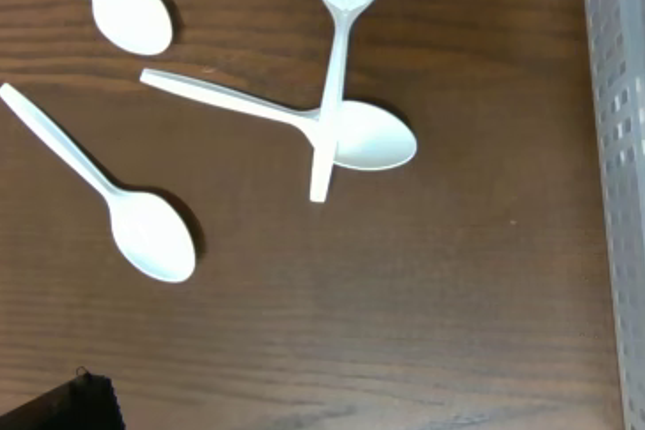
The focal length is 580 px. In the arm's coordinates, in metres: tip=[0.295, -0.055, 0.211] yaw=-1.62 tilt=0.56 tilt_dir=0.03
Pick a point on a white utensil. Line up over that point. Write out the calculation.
White utensil: pixel (149, 229)
Spot straight below the gripper: (397, 307)
Gap right in the image ~ -0.138 m
Gap up in the image ~ 0.041 m
Image right, in the arm's axes = (cos(yaw), sin(yaw)) = (cos(-1.62), sin(-1.62)) = (-0.049, -0.999)
Image up, in the arm's axes = (-sin(yaw), cos(yaw)) = (0.999, -0.049)
Move = gap right * image right + gap up * image up = -0.138 * (-0.049, -0.999) + 0.041 * (0.999, -0.049) = (0.048, 0.136) m
New position = tip + move = (0.295, -0.055) + (0.048, 0.136) = (0.343, 0.081) m
Length of the move = sqrt(0.048**2 + 0.136**2) = 0.144 m
Lined up before moving (within 0.02 m)? 0.144 >= 0.02, so no
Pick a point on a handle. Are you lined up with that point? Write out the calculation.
Handle: pixel (43, 126)
Spot straight below the gripper: (397, 307)
Gap right in the image ~ -0.210 m
Gap up in the image ~ 0.102 m
Image right, in the arm's axes = (cos(yaw), sin(yaw)) = (cos(-1.62), sin(-1.62)) = (-0.049, -0.999)
Image up, in the arm's axes = (-sin(yaw), cos(yaw)) = (0.999, -0.049)
Move = gap right * image right + gap up * image up = -0.210 * (-0.049, -0.999) + 0.102 * (0.999, -0.049) = (0.112, 0.205) m
New position = tip + move = (0.295, -0.055) + (0.112, 0.205) = (0.407, 0.150) m
Length of the move = sqrt(0.112**2 + 0.205**2) = 0.234 m
Lined up (within 0.02 m)? 0.234 >= 0.02, so no
